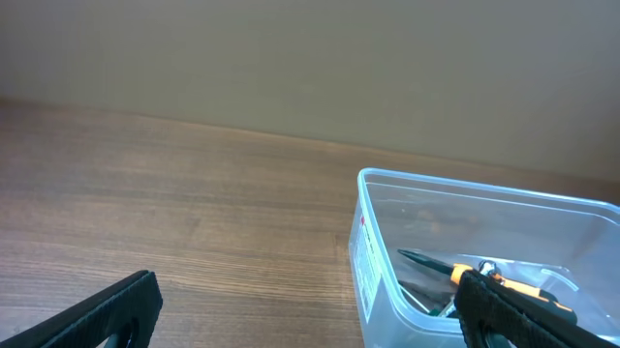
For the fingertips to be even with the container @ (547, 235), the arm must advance 23.3 centimeters.
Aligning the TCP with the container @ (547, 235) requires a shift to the right.
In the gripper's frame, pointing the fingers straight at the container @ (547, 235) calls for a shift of 28.3 centimeters right and 15.7 centimeters down.
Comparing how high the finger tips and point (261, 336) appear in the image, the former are higher.
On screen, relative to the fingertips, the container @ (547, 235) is higher.
